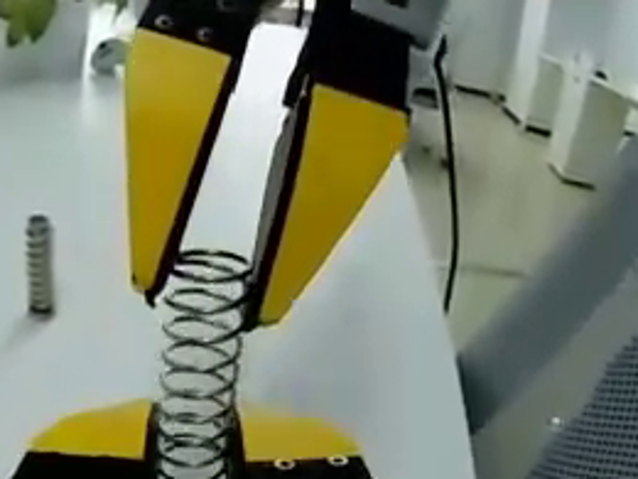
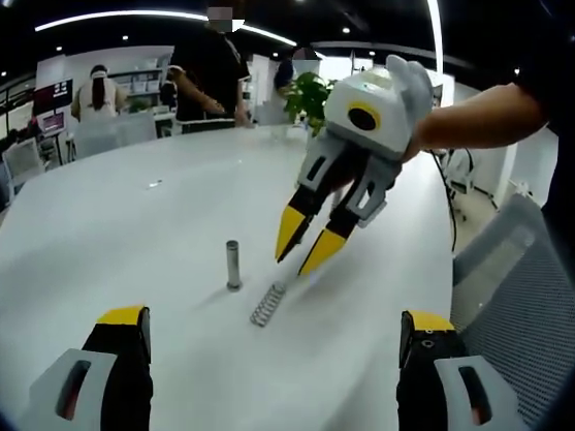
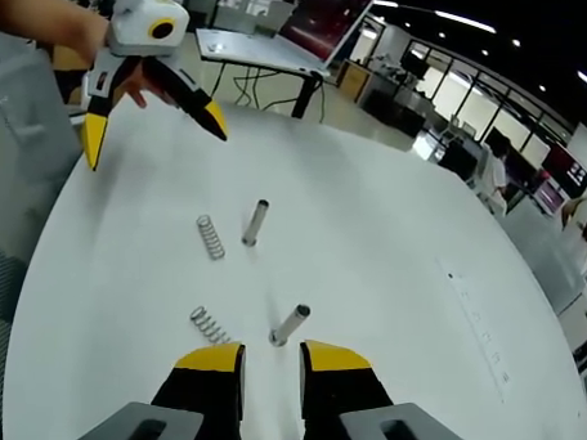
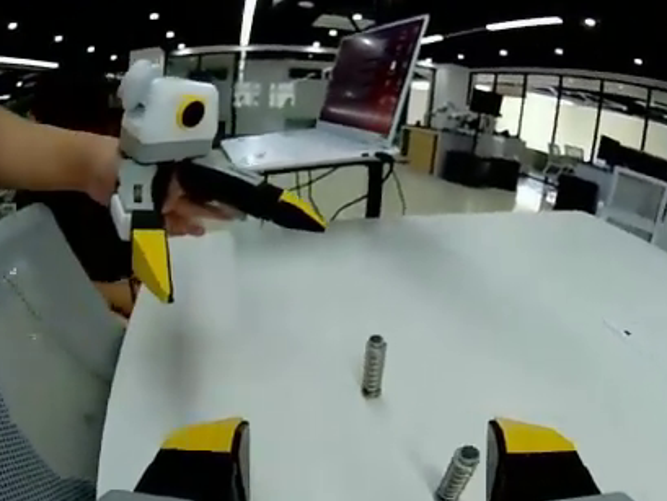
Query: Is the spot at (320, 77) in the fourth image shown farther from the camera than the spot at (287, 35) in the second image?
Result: yep
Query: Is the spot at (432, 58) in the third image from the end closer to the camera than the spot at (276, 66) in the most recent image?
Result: yep
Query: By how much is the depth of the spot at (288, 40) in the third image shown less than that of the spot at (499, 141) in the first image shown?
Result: 363.8 cm
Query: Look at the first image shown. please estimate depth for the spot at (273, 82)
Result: 83.9 cm
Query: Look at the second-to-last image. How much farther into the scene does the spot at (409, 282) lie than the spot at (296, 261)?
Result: 5.3 cm
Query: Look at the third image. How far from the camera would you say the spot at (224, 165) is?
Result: 39.3 cm
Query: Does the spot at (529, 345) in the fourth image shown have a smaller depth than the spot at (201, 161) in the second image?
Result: yep
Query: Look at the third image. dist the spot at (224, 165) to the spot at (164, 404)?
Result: 36.8 cm
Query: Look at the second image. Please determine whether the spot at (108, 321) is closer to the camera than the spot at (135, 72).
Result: yep
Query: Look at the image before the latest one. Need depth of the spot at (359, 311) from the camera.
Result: 28.7 cm
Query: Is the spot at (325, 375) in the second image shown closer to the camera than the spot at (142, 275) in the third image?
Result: yep
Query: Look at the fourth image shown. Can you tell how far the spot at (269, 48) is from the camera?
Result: 497.8 cm
